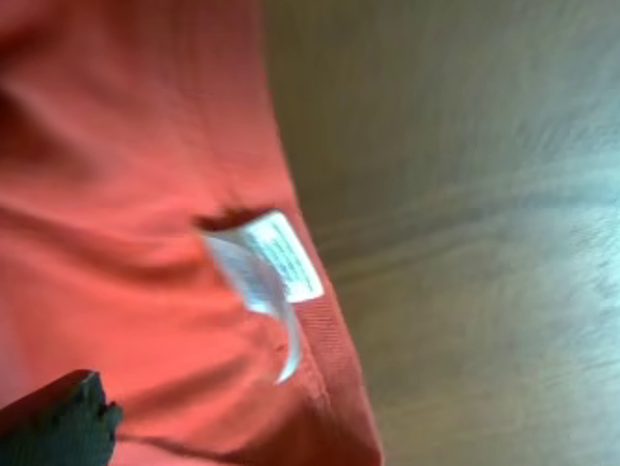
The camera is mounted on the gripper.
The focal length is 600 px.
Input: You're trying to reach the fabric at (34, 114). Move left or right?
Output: Left
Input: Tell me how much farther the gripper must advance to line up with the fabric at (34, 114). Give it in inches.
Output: 4.1 inches
